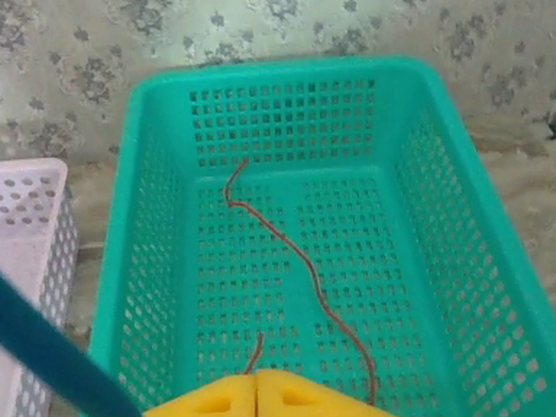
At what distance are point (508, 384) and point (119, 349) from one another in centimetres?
23.2

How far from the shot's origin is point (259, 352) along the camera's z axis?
0.42m

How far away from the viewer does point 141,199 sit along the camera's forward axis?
41.2cm

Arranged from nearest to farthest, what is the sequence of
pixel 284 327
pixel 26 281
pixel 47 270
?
pixel 47 270, pixel 284 327, pixel 26 281

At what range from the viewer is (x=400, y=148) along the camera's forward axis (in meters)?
0.52

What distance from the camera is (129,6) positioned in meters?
0.45

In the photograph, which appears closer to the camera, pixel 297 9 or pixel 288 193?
pixel 297 9

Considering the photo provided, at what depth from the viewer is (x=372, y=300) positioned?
0.45 metres

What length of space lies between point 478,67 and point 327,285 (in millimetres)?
275

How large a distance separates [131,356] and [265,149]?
0.26 meters

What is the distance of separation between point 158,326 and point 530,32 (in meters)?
0.43

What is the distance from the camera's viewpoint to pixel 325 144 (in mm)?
537

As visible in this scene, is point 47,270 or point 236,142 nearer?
point 47,270

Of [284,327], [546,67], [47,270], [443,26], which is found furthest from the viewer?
[546,67]

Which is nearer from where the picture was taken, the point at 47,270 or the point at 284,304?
the point at 47,270

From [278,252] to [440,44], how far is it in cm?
25.0

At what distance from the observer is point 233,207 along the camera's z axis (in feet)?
1.70

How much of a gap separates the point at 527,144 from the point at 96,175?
1.438ft

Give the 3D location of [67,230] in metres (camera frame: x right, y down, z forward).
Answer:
(-0.172, 0.018, 0.453)

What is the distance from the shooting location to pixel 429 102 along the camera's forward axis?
46.7 centimetres

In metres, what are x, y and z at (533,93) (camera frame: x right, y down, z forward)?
(0.267, -0.121, 0.599)

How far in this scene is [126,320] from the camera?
13.46 inches

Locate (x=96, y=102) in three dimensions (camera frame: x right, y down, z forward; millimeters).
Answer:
(-170, -99, 516)
